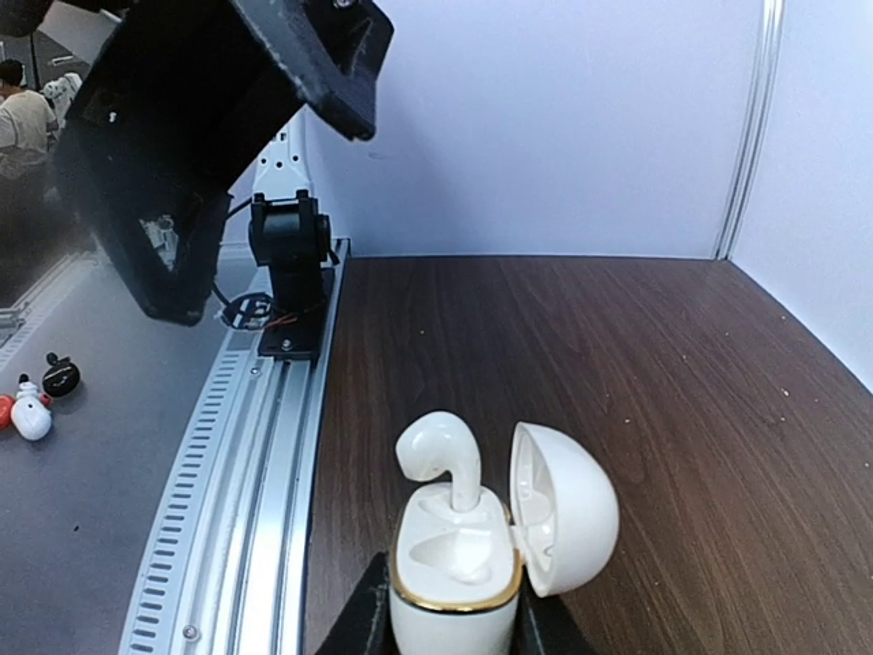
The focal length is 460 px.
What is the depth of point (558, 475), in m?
0.070
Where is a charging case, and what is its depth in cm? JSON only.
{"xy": [459, 562], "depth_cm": 7.3}
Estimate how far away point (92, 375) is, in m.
0.425
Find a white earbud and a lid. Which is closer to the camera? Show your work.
White earbud: pixel (438, 444), depth: about 10.0 cm
Lid: pixel (562, 494), depth: about 6.5 cm
Depths: 6.5 < 10.0
Answer: lid
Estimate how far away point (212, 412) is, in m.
0.400
